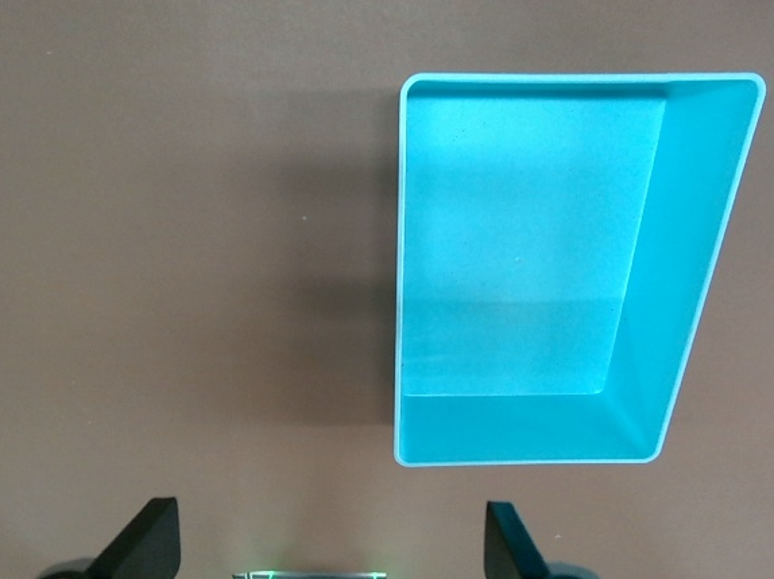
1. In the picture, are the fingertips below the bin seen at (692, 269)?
yes
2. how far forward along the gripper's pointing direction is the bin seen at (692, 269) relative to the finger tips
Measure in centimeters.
25.3
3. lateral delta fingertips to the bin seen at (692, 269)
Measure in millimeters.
right 267
